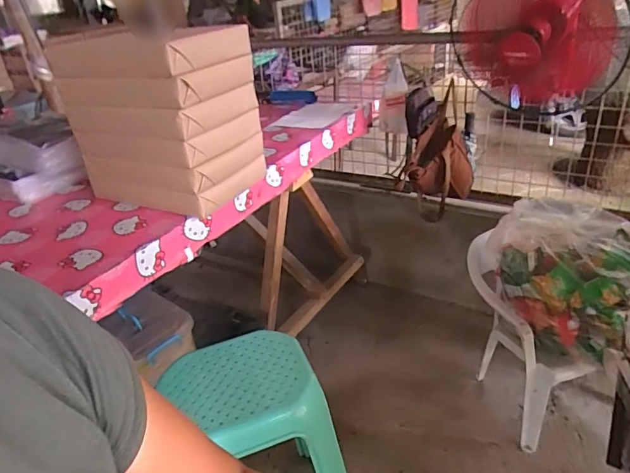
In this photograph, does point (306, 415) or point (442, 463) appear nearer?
point (306, 415)

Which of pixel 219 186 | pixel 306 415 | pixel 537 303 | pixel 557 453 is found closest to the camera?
pixel 306 415

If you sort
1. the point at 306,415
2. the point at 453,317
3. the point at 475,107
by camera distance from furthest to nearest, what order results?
the point at 453,317 → the point at 475,107 → the point at 306,415

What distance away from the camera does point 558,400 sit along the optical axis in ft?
5.015

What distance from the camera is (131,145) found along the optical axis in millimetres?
1042

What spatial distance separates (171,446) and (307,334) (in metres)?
1.727

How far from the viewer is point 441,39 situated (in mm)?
1581

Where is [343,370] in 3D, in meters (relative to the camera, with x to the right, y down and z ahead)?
(0.112, 0.519, 1.766)

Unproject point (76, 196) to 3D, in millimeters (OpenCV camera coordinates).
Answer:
(-661, -110, 1264)

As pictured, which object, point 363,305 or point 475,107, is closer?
point 475,107

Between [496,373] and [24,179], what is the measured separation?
67.18 inches

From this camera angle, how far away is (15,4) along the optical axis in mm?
1797

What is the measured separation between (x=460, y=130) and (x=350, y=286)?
851 millimetres

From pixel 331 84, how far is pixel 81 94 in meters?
1.699

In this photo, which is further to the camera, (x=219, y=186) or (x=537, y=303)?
(x=537, y=303)

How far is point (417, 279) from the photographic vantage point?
1955mm

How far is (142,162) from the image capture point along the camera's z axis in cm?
105.2

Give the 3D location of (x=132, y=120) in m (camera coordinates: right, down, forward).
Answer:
(-0.407, -0.259, 1.016)

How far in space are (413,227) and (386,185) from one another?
0.670 ft

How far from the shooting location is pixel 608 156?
1468mm

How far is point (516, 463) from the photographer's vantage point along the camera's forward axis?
54.03 inches

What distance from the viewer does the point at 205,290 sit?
2233 millimetres

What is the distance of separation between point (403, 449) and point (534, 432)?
0.399 m
